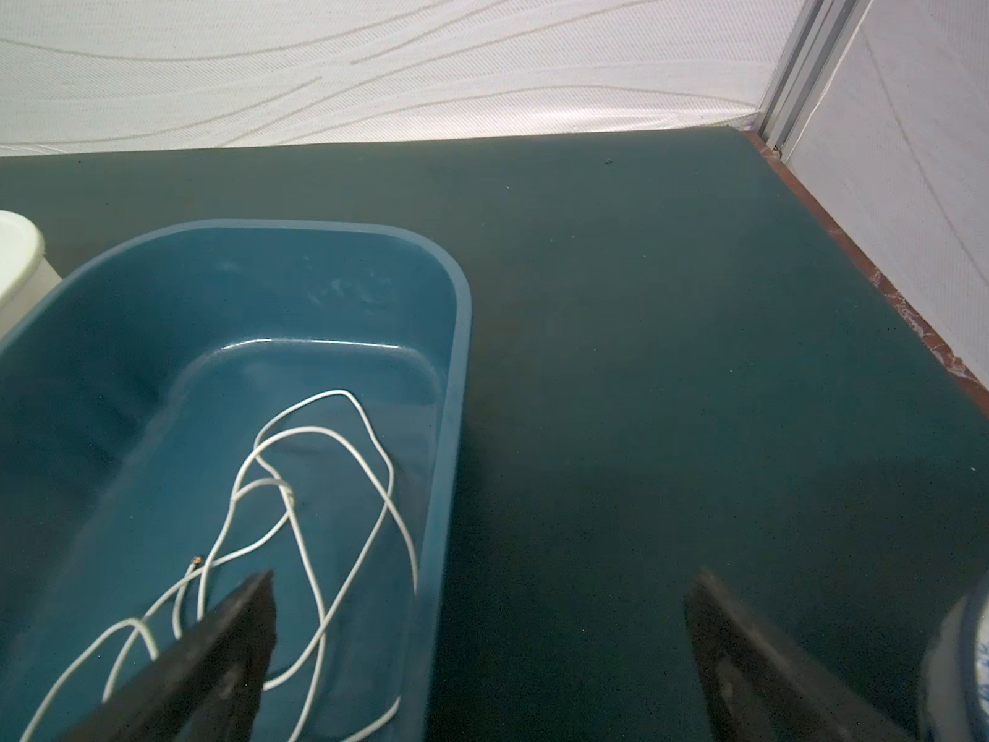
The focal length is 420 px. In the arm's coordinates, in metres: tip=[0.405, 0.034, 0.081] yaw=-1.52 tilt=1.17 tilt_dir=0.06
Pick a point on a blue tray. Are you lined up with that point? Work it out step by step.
Blue tray: pixel (46, 501)
Going straight down, the gripper lands at: (481, 645)
Error right in the image ~ -0.164 m
Error up in the image ~ 0.042 m
Image right, in the arm's axes = (cos(yaw), sin(yaw)) = (cos(-1.52), sin(-1.52)) = (0.051, -0.999)
Image up, in the arm's axes = (-sin(yaw), cos(yaw)) = (0.999, 0.051)
Move = error right * image right + error up * image up = -0.164 * (0.051, -0.999) + 0.042 * (0.999, 0.051) = (0.034, 0.166) m
Goal = tip + move = (0.405, 0.034) + (0.034, 0.166) = (0.439, 0.200) m
Length of the move = sqrt(0.034**2 + 0.166**2) = 0.169 m
Lined up (within 0.02 m)? 0.169 >= 0.02, so no
